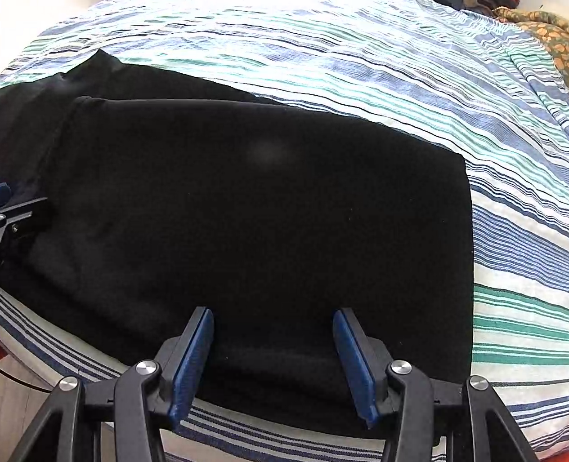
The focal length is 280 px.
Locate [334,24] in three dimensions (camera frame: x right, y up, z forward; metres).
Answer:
(0.090, 0.354, 0.372)

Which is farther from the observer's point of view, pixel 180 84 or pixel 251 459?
pixel 180 84

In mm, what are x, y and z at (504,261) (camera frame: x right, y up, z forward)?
(160, -20, 153)

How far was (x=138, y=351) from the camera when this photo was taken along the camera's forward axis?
0.11 metres

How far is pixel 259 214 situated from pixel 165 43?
0.33 metres

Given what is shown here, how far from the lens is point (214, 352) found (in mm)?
109

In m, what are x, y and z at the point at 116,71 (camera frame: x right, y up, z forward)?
(-0.155, 0.153, 0.193)

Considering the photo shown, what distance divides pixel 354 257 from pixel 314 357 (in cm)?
4.9

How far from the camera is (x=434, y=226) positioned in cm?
13.2

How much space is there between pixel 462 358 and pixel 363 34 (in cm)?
47.8

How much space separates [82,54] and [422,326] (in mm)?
569

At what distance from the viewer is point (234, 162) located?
136 millimetres

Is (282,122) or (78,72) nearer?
(282,122)

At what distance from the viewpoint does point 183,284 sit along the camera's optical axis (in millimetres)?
118

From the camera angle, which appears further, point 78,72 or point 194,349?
point 78,72

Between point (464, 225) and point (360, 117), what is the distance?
129mm

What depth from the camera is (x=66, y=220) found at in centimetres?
13.1

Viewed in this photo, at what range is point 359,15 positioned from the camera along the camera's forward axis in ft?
1.53

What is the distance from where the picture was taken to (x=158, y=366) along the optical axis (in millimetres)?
70

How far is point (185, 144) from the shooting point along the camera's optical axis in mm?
140

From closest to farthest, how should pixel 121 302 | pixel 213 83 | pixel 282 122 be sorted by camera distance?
pixel 121 302 → pixel 282 122 → pixel 213 83

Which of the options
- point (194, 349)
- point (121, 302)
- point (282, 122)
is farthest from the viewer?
point (282, 122)

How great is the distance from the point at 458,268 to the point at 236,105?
0.15 m
